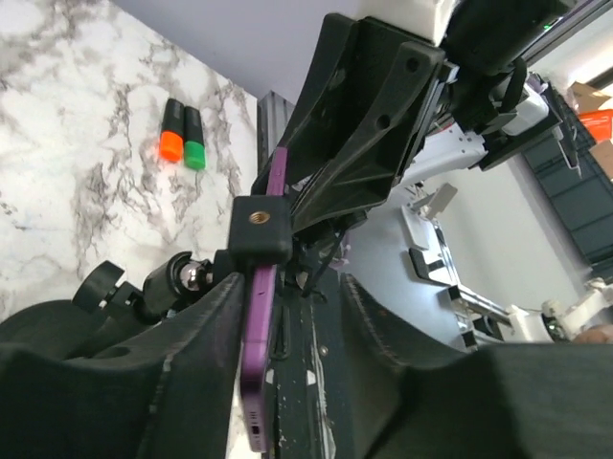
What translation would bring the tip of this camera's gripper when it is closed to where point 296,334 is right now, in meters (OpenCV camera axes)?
(-0.010, 0.108, 0.327)

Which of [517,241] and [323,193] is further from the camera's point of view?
[517,241]

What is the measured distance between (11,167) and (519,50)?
0.427 metres

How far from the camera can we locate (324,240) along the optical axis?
55.5 cm

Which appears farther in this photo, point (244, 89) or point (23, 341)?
point (244, 89)

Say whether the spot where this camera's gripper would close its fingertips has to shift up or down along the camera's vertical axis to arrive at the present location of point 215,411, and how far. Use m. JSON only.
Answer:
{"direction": "down", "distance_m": 0.032}

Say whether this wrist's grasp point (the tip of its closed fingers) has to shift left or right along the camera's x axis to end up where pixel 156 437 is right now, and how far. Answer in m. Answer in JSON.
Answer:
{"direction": "left", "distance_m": 0.021}

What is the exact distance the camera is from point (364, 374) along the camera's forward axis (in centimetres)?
9.3

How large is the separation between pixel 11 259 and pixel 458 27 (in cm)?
38.5

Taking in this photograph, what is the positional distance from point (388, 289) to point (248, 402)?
1.933 feet

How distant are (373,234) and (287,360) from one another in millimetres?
361

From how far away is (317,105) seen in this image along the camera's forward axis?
0.232 meters

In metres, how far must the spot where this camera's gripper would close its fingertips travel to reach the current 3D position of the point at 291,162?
0.113

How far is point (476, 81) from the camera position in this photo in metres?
0.306

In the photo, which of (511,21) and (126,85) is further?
(126,85)

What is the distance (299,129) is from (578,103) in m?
2.798

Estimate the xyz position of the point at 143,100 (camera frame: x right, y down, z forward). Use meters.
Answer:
(-0.216, -0.173, 0.484)

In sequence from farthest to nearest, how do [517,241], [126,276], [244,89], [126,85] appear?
1. [517,241]
2. [244,89]
3. [126,85]
4. [126,276]

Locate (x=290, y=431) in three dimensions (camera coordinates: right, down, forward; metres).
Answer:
(-0.020, 0.213, 0.401)

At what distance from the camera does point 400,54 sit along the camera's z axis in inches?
7.87

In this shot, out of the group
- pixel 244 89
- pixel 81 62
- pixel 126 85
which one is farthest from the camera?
pixel 244 89

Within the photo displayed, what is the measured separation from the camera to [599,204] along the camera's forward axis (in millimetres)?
1981

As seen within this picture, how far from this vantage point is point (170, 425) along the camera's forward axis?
7.2 cm

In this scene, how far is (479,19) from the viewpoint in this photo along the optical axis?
0.255 metres

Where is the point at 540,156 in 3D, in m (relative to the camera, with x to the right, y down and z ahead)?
(1.415, -0.478, 2.278)

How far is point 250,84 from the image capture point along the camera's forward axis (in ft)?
2.298

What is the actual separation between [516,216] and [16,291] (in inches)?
96.32
